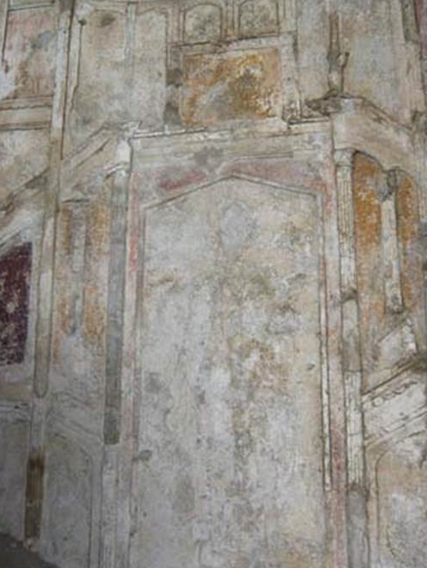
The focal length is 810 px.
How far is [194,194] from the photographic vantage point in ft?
14.7

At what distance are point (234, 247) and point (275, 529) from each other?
1468 mm

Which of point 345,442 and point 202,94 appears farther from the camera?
point 202,94

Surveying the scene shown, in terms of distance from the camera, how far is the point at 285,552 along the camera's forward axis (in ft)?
12.7

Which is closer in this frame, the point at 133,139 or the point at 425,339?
the point at 425,339

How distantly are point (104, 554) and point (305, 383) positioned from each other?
51.5 inches

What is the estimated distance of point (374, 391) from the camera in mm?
3960

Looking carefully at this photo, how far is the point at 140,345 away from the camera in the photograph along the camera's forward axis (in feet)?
14.2

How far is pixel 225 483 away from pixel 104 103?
91.1 inches

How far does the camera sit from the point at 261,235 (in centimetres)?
435

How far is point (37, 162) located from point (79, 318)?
40.3 inches

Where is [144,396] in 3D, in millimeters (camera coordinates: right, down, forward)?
(-361, 589, 4240)

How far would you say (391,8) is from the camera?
4550 mm

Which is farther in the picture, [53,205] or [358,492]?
[53,205]

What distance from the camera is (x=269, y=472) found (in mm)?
3998

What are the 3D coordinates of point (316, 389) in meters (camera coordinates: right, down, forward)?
(0.51, 0.52, 4.04)

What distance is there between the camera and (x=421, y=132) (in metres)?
4.27

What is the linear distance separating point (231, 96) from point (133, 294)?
1.28 m

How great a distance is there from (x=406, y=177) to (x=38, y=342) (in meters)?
2.17

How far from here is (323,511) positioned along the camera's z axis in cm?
388

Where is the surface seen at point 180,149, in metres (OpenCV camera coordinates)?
(-0.18, -0.76, 4.58)
